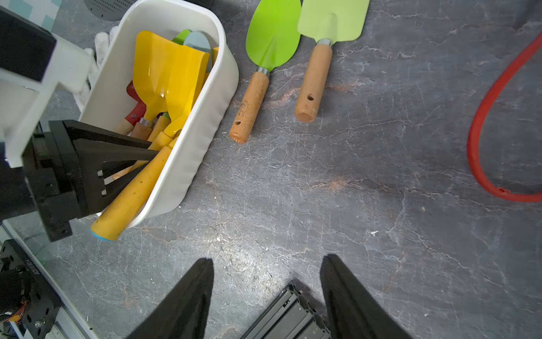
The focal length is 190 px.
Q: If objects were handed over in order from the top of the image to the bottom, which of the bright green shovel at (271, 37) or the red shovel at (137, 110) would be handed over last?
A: The red shovel
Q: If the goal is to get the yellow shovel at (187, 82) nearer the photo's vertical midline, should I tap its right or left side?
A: Left
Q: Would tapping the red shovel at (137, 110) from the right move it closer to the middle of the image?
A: No
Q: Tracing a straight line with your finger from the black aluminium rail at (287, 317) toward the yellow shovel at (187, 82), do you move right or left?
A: Left
